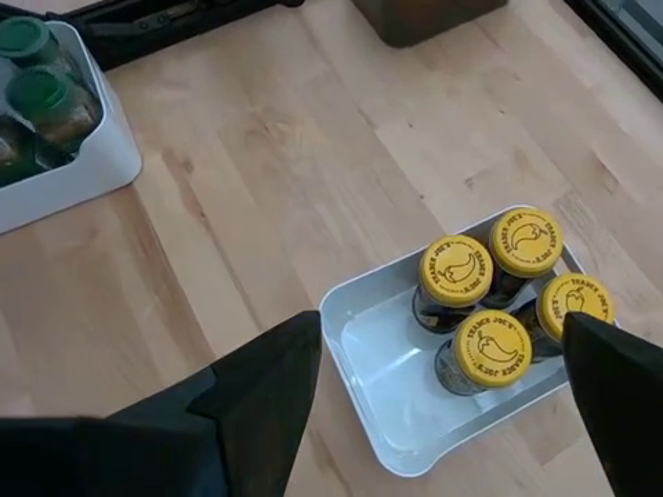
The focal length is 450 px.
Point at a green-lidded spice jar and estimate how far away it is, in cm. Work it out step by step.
Position in the image: (55, 104)
Endpoints: (35, 127), (71, 81)
Size in pixels = √((71 - 35)² + (127 - 81)²) = 58 px
Actual size ≈ 4.5 cm
Distance from the camera = focal length · actual size / size in pixels = 450 · 4.5 / 58 = 34.9 cm
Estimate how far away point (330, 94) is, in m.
0.484
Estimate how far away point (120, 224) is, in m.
0.420
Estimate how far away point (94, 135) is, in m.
0.370
